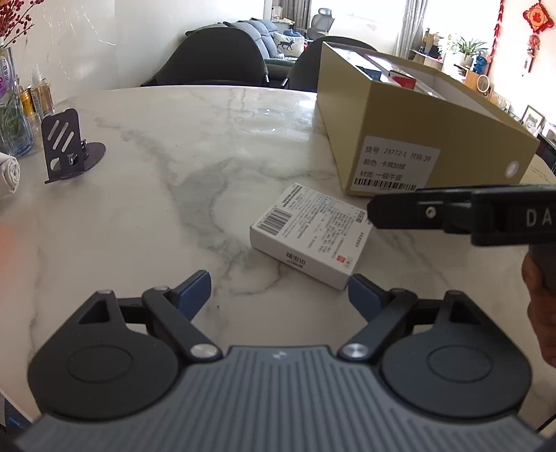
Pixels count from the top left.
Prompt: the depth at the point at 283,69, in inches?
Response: 40.5 inches

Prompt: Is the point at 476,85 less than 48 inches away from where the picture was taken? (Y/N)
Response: N

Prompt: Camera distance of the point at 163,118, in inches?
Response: 13.6 inches

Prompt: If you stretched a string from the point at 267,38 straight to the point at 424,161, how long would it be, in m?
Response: 2.592 meters

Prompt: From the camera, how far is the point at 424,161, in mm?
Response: 207 millimeters

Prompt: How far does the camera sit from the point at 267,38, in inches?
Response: 84.4 inches

